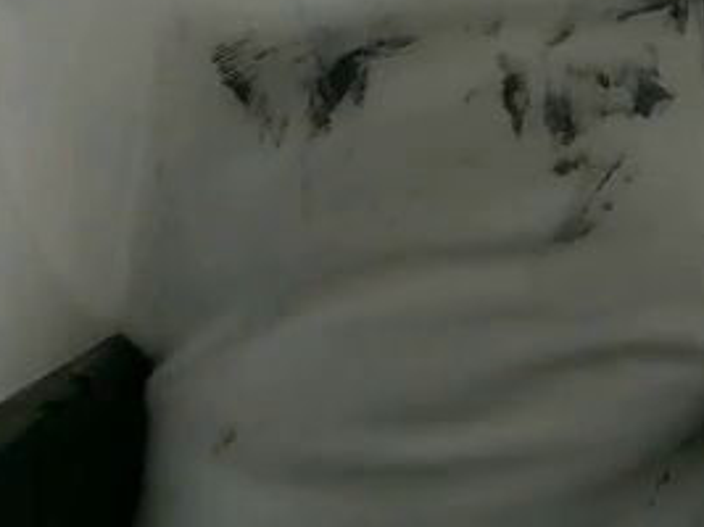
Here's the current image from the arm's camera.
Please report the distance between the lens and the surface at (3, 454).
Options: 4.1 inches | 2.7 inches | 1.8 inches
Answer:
4.1 inches
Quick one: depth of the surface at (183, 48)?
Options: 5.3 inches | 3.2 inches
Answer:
5.3 inches
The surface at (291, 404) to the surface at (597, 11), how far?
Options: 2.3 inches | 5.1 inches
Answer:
2.3 inches
